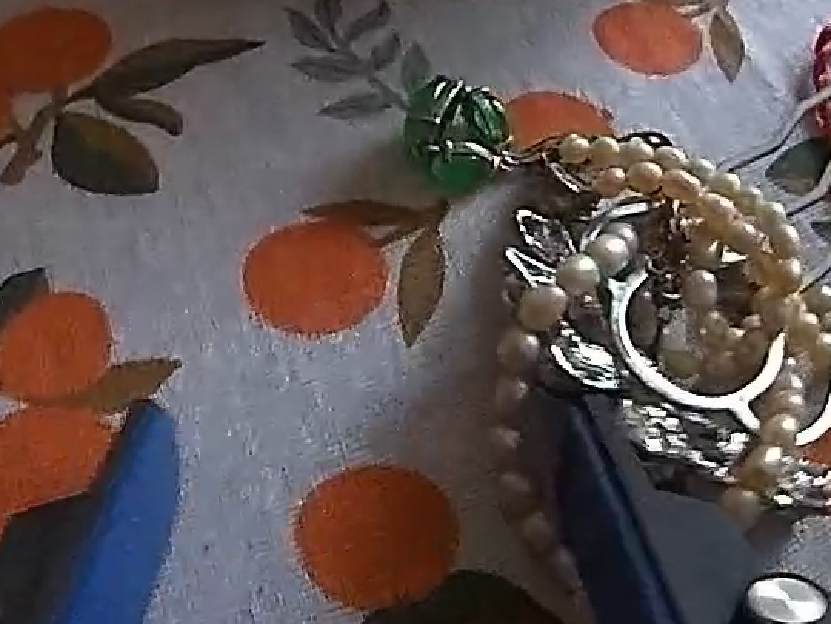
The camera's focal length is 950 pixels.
### If the green bead located at column 454, row 124 and the silver hair comb traded places, would the silver hair comb then be on the right or left of the green bead located at column 454, row 124 in the photo?
left

### Suppose the green bead located at column 454, row 124 stays put and the silver hair comb is blown away from it. Would the silver hair comb drift to the right in the photo?
yes

### With a gradient filter shading the lower part of the frame, which of the green bead located at column 454, row 124 or the silver hair comb receives heavier shading?
the silver hair comb

